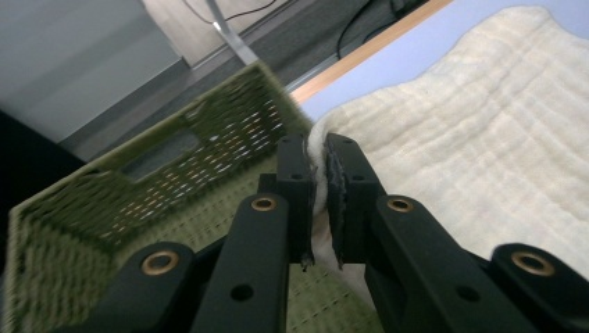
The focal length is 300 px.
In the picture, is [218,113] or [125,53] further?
[125,53]

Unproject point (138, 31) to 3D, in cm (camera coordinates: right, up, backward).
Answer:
(-71.2, 61.8, -136.2)

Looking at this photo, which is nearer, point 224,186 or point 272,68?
point 224,186

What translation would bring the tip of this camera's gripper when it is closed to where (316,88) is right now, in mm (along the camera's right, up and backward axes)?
(20, 111, -306)

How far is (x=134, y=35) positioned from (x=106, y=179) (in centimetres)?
135.7

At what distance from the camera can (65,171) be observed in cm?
103.6

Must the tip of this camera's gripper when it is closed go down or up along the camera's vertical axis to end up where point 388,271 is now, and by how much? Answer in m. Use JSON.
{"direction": "down", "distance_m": 0.024}

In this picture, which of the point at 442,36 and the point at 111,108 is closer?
the point at 442,36

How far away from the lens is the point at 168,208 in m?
0.360

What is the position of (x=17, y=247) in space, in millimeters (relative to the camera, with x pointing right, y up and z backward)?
(-227, -66, -246)

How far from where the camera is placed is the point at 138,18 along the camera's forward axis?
1331mm

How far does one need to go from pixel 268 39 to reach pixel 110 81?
0.811 metres

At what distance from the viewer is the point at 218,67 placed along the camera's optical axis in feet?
5.185

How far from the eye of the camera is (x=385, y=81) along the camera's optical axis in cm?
37.2

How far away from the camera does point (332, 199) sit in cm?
9.6

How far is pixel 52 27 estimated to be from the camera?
1192mm

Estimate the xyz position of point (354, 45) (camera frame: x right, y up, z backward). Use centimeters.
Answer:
(28.6, 57.9, -142.9)

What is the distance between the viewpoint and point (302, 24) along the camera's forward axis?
1607 mm

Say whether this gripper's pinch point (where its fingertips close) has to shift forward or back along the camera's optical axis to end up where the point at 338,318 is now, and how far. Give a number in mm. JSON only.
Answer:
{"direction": "forward", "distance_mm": 145}

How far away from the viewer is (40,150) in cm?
94.9

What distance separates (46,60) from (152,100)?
17.46 inches

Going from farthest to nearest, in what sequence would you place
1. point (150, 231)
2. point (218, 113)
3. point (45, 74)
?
point (45, 74), point (150, 231), point (218, 113)

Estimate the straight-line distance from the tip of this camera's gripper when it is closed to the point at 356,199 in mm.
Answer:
30

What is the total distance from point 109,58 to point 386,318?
165.2 cm

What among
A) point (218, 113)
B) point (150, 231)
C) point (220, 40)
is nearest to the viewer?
point (218, 113)

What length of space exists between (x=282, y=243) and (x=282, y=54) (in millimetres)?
1571

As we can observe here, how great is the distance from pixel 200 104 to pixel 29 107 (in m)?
1.530
